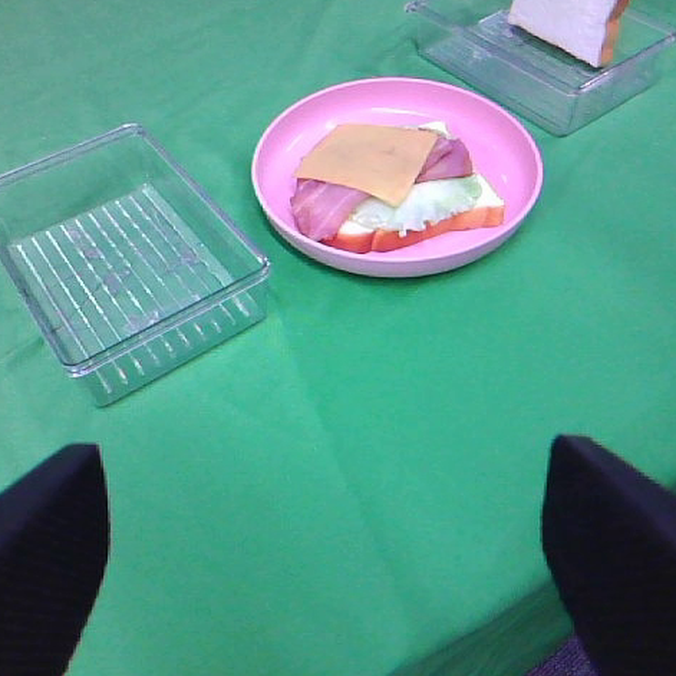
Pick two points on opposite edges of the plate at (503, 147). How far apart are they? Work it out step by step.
True span: about 20.5 cm
Opposite edges: (253, 177), (541, 177)
Span in the image = 541 - 253 = 288 px
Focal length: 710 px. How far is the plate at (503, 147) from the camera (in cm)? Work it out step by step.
Distance from the camera = focal length * true span / span in the image = 710 * 20.5 / 288 = 50.5 cm
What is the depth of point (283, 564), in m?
0.36
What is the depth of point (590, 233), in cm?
50.4
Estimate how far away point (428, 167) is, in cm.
50.9
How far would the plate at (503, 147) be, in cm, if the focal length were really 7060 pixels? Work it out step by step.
Distance from the camera = focal length * true span / span in the image = 7060 * 20.5 / 288 = 502.5 cm
